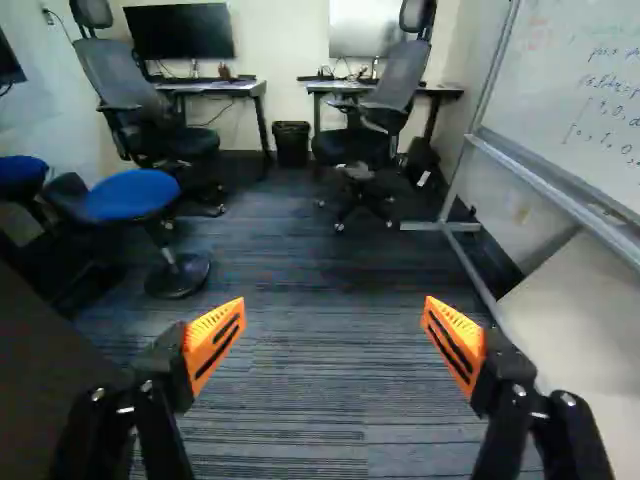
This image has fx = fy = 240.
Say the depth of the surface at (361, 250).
It's about 154 centimeters away.
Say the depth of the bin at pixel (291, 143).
It's about 240 centimeters away.
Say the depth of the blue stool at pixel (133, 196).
It's about 91 centimeters away.
